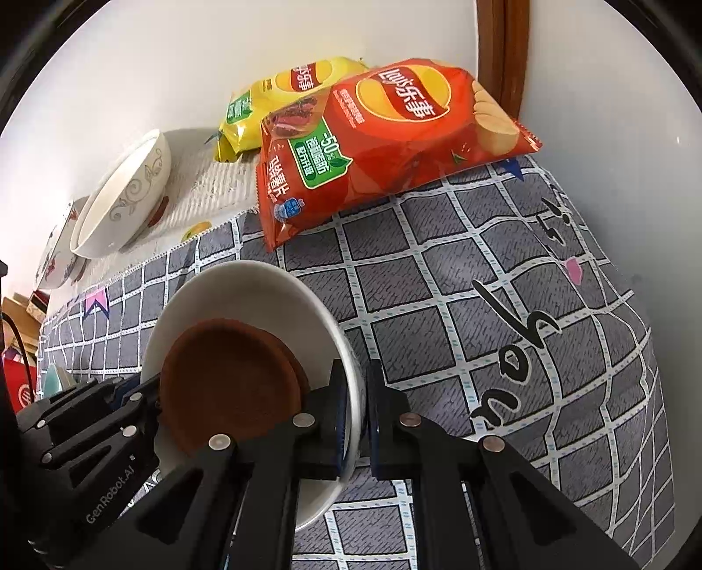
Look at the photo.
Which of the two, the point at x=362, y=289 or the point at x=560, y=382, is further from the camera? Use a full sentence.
Looking at the point at x=362, y=289 and the point at x=560, y=382, the one further back is the point at x=362, y=289.
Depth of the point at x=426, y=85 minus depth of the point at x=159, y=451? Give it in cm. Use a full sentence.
The camera's distance to the point at x=426, y=85 is greater than its distance to the point at x=159, y=451 by 4.1 centimetres.
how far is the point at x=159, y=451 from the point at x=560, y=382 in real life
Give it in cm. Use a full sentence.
Between the point at x=560, y=382 and the point at x=159, y=451, the distance is 20.3 centimetres.
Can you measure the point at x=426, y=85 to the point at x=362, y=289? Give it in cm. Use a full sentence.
The distance from the point at x=426, y=85 to the point at x=362, y=289 is 14.4 centimetres.
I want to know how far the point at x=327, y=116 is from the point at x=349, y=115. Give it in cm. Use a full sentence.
The Euclidean distance from the point at x=327, y=116 to the point at x=349, y=115 measures 1.4 centimetres.
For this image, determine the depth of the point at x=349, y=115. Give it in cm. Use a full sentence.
Measured from the camera, the point at x=349, y=115 is 14.3 centimetres away.
